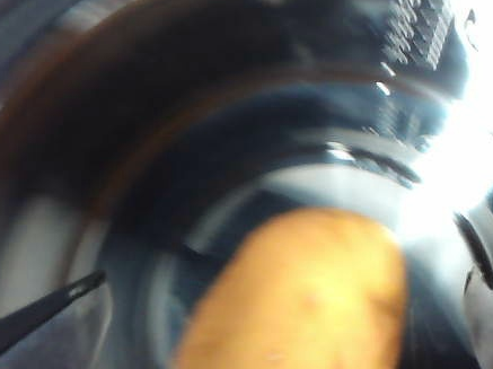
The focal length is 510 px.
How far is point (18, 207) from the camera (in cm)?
14.2
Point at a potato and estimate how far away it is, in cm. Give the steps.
Position in the image: (290, 334)
Opposite edges: (184, 334), (402, 334)
Apparent size = 402 - 184 = 218 px
Actual size ≈ 6.0 cm
Depth = focal length × actual size / apparent size = 510 × 6.0 / 218 = 14.0 cm
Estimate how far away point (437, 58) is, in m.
0.152
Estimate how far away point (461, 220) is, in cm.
19.2
